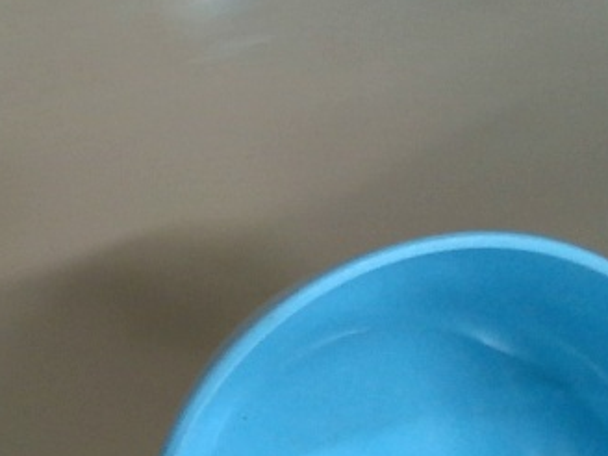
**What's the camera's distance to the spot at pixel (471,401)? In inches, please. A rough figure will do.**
7 inches.

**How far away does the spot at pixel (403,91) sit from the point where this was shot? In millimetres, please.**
275 millimetres.

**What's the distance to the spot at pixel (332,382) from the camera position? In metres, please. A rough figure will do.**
0.17 metres.

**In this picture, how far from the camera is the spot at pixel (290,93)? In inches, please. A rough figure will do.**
10 inches.

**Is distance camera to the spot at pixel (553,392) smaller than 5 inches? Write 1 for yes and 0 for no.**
0

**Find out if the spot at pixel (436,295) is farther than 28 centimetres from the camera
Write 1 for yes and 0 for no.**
0

